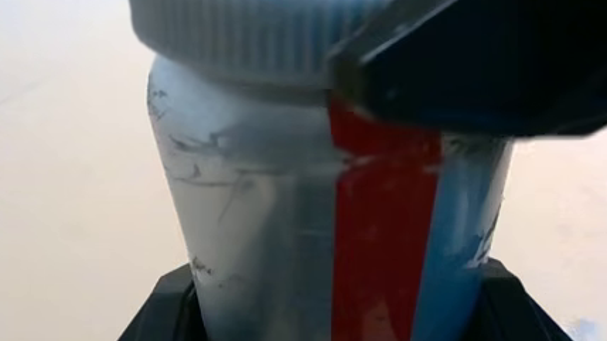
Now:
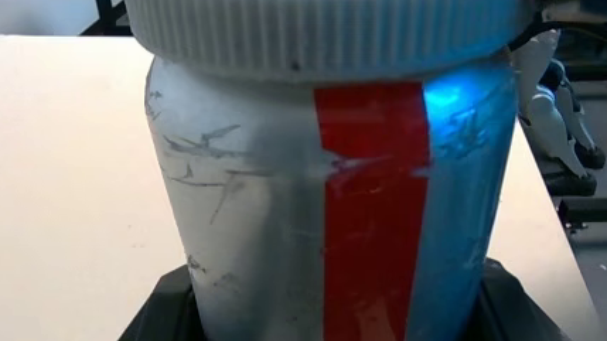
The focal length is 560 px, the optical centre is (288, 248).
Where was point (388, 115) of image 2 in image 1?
moved
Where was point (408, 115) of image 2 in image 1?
moved
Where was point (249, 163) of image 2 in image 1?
moved
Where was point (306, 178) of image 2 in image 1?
moved
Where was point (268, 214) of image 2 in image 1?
moved
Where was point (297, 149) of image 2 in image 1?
moved
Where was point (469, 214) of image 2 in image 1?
on the gripper
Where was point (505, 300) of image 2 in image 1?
on the gripper
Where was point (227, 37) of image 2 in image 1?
on the gripper
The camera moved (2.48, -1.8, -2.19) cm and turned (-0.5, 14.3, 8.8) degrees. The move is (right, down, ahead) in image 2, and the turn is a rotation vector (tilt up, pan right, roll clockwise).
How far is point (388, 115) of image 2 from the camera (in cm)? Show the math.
In image 1: it moved, so can't triangulate
Depth by eye ≈ 6.6 cm
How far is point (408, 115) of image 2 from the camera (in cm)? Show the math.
In image 1: it moved, so can't triangulate
Depth by eye ≈ 6.7 cm
